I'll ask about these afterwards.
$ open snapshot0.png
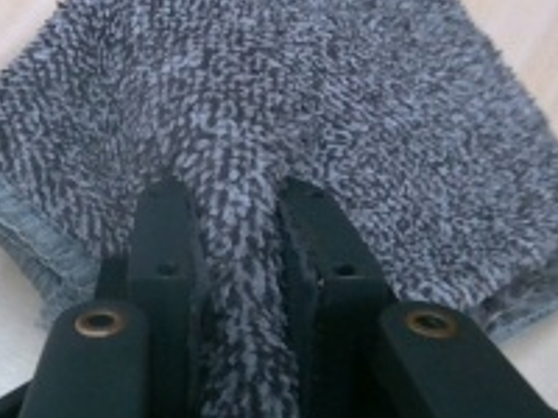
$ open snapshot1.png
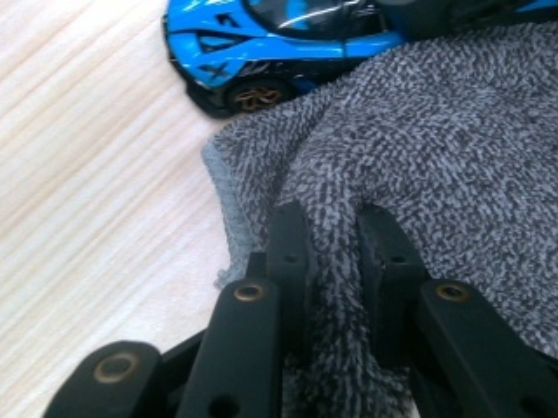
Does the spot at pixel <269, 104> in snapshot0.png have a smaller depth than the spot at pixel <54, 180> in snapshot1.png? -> Yes.
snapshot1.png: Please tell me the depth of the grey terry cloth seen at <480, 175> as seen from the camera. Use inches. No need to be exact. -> Approximately 3 inches.
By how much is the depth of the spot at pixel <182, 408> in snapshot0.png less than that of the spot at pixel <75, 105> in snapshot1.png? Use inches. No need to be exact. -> 3 inches.
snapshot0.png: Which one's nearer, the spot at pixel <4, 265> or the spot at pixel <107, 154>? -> The spot at pixel <107, 154>.
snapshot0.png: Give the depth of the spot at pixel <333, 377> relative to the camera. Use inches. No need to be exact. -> Approximately 3 inches.
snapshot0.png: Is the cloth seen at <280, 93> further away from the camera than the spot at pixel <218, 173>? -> Yes.
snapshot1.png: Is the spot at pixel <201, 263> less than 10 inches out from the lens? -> Yes.
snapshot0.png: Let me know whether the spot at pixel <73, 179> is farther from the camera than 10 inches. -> No.
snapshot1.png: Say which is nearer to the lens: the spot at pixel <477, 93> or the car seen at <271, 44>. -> The spot at pixel <477, 93>.
